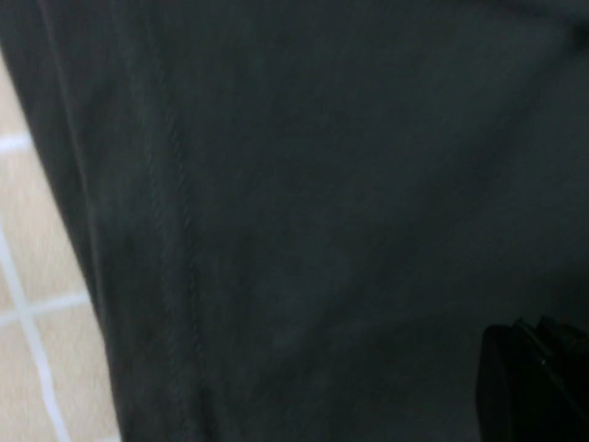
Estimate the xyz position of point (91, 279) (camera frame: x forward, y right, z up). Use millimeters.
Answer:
(129, -46, -13)

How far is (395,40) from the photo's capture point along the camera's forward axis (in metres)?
0.12

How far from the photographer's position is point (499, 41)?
12.7 centimetres

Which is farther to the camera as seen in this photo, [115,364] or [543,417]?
[115,364]

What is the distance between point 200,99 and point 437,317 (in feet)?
0.25

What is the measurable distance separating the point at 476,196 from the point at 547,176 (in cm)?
1.9

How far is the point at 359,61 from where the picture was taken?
0.12 metres

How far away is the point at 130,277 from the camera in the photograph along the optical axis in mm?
127

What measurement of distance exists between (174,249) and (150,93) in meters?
0.03

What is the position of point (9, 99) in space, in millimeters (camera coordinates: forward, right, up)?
(122, -61, 26)

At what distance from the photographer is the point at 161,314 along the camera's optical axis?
0.13 m

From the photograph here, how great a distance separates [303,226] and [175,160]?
32 millimetres

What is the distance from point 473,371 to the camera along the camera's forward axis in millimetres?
137

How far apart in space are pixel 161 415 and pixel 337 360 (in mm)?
44

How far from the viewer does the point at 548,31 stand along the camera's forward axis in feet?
0.42

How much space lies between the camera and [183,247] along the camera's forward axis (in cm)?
12.6

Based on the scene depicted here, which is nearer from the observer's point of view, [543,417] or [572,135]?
[543,417]

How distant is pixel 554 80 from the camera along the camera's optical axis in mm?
131

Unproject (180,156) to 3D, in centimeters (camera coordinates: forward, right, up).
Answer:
(12.4, -2.5, 1.4)

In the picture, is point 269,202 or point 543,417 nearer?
point 543,417
